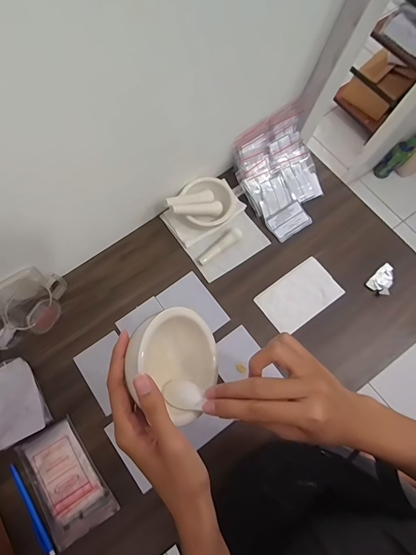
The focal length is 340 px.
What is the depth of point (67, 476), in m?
0.502
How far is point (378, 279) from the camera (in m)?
0.605
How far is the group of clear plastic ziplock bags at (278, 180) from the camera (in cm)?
64.4
